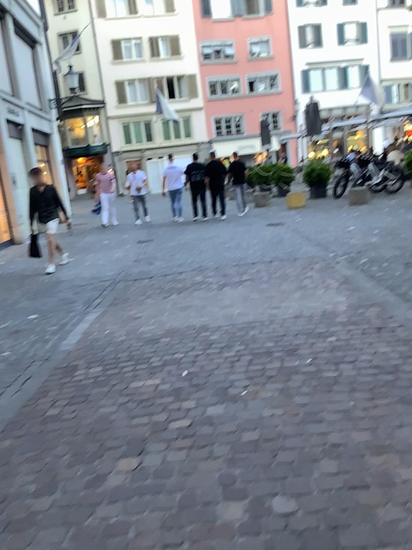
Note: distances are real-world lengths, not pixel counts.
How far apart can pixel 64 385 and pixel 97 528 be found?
1718mm

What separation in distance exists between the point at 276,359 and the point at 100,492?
1610 millimetres

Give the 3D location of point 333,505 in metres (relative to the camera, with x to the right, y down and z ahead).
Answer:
(0.45, 0.83, 1.93)

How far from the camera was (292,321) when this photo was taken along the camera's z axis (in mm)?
4329

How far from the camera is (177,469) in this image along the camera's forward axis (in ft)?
7.58

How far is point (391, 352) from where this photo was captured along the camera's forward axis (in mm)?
3460

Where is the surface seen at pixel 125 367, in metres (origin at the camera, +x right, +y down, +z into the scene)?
(-0.55, 0.64, 3.76)

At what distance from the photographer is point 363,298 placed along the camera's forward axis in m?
4.85

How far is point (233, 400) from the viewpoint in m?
2.96

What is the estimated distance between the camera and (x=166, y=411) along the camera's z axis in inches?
116

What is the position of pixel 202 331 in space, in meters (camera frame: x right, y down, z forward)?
(-0.03, 0.46, 4.34)

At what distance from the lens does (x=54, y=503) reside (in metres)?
2.20

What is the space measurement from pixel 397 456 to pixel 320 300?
8.97ft

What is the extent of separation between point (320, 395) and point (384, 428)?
49cm

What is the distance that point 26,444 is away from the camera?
9.20 ft

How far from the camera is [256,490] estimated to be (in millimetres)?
2085
